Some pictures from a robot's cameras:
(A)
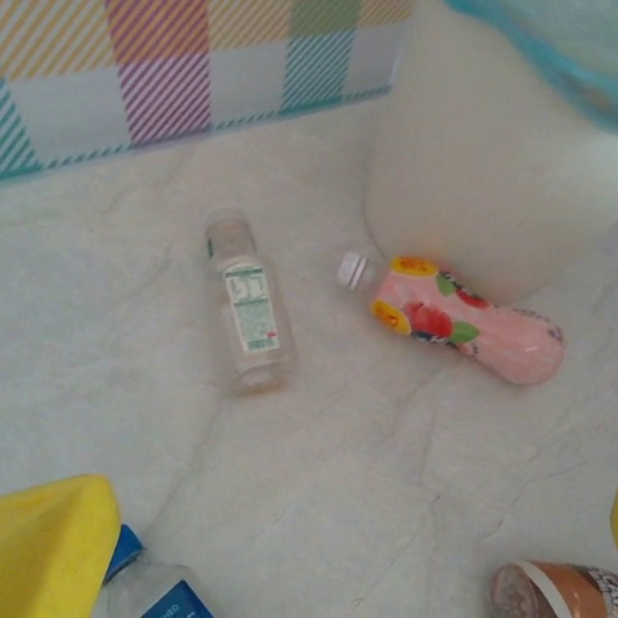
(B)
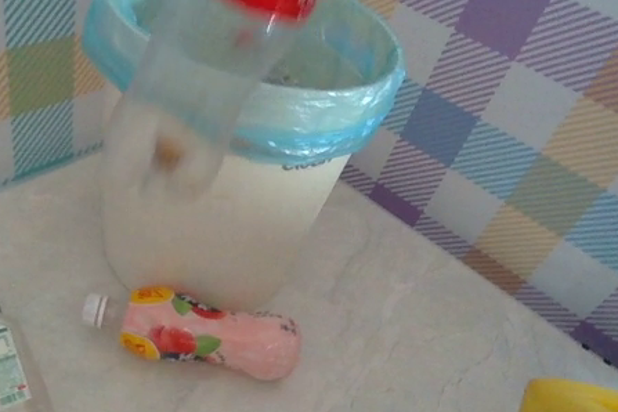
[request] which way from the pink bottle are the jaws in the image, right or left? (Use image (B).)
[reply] right
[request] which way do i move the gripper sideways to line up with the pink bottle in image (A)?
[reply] right
